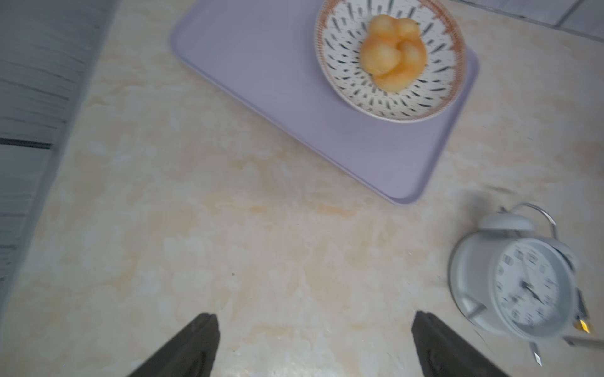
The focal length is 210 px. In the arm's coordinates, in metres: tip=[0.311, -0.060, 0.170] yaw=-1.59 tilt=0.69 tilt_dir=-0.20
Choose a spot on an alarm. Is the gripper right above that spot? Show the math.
Alarm: pixel (520, 284)
Spot straight below the gripper: (288, 273)
Gap right in the picture ≈ 0.250 m
Gap up in the picture ≈ -0.010 m
Picture right, in the arm's axes = (cos(yaw), sin(yaw)) = (cos(-1.59), sin(-1.59)) = (-0.019, -1.000)
Picture up, in the arm's axes = (-sin(yaw), cos(yaw)) = (1.000, -0.019)
Move = gap right · picture right + gap up · picture up = 0.250 · (-0.019, -1.000) + (-0.010) · (1.000, -0.019) = (-0.015, -0.250) m
Target = tip + move = (0.311, -0.060) + (-0.015, -0.250) = (0.296, -0.310) m
Length of the move = √((-0.015)² + (-0.250)²) = 0.250 m
Lined up (within 0.02 m)? 0.250 ≥ 0.02, so no
